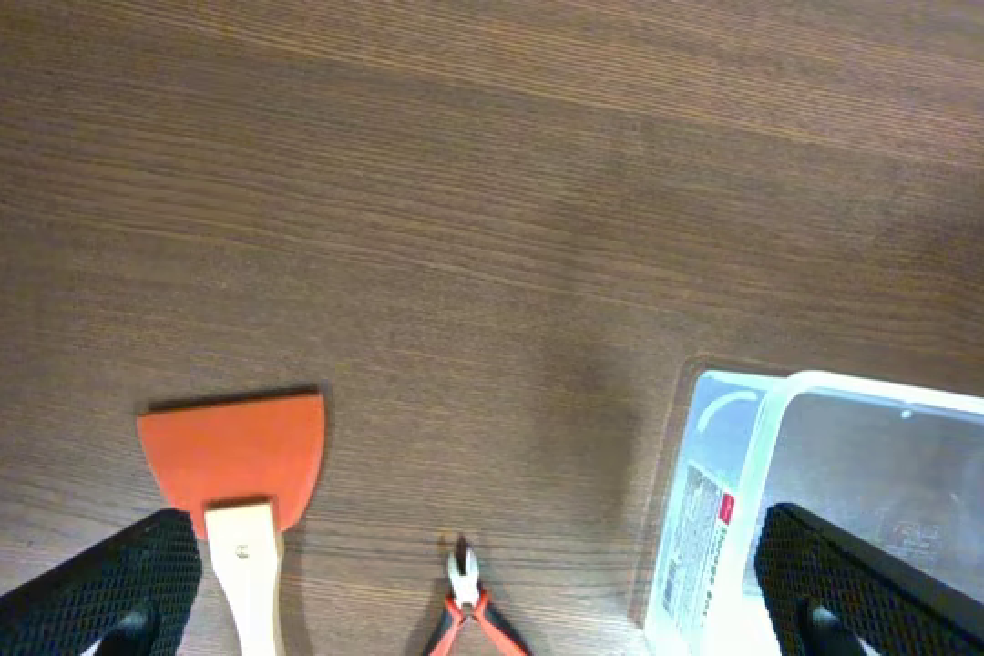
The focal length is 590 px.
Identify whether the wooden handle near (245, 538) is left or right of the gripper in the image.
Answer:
left
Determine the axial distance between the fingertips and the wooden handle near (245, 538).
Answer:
16 cm
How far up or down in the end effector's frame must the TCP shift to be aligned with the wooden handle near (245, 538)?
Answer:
16 cm down
